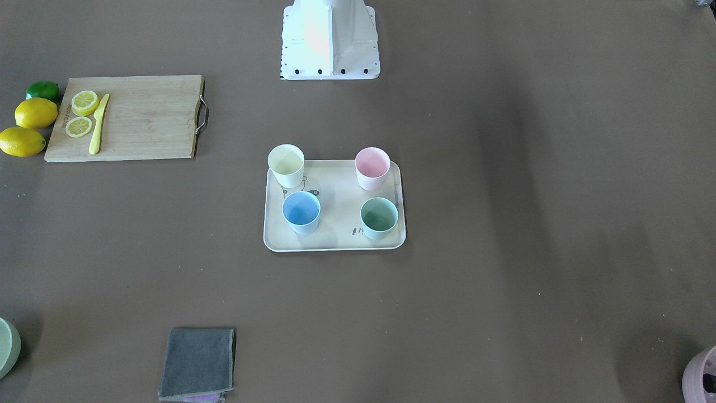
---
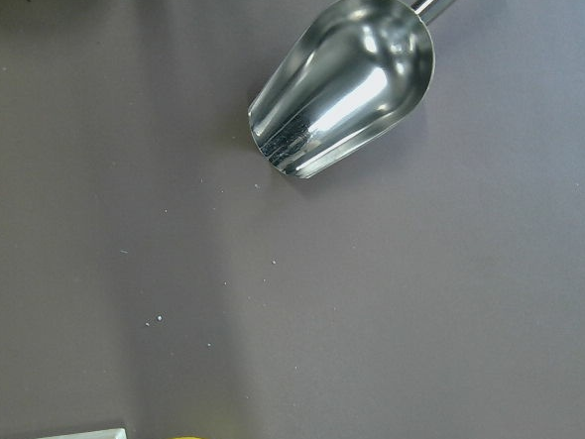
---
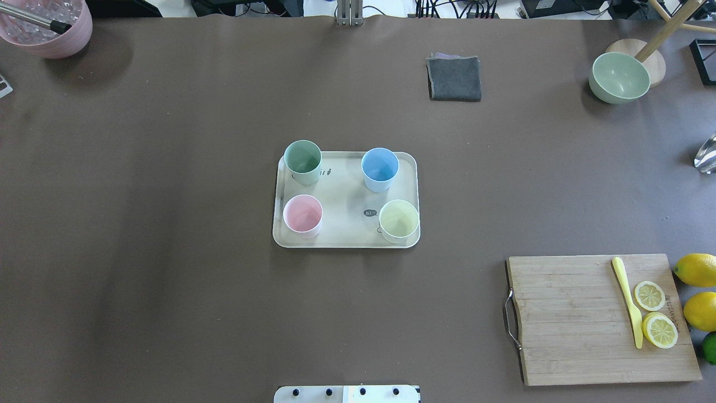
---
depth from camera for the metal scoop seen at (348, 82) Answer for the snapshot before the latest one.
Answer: 0.337 meters
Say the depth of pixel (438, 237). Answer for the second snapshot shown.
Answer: 0.369 meters
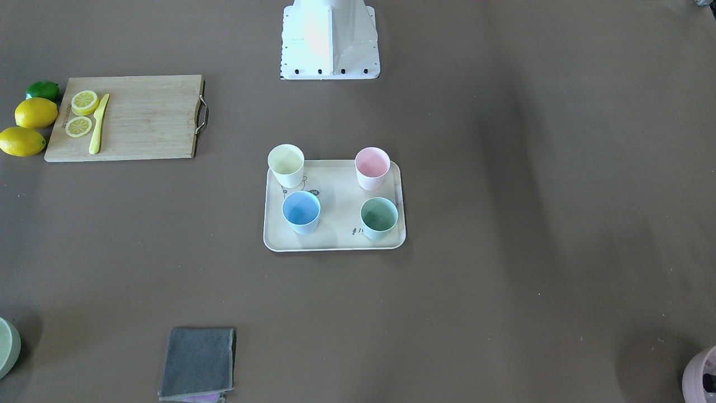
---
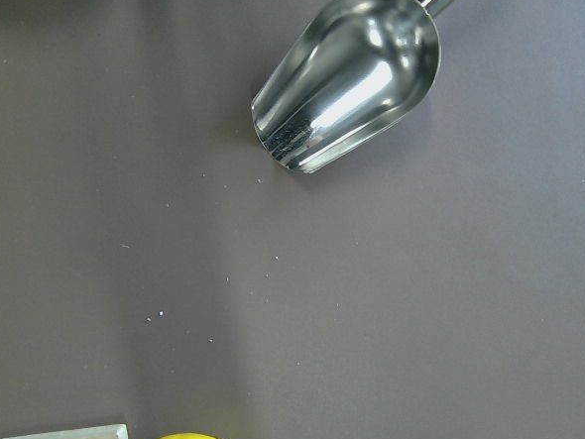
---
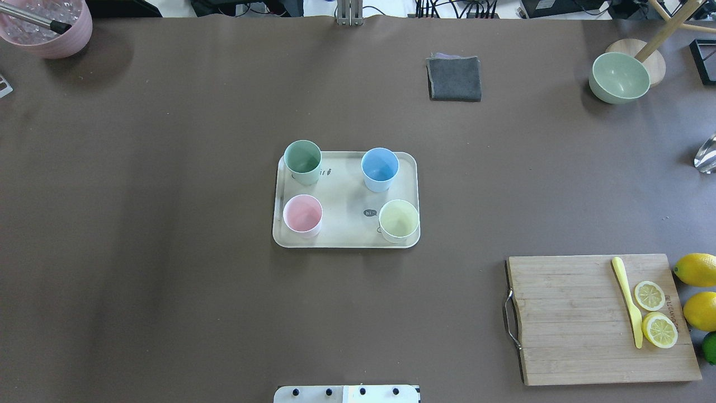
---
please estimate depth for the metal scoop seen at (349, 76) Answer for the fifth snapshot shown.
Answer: 0.333 meters
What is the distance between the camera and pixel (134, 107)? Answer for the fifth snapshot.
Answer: 0.365 meters
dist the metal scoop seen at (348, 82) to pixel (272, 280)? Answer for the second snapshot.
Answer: 0.165 meters
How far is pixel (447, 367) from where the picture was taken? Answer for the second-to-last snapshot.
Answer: 0.370 meters
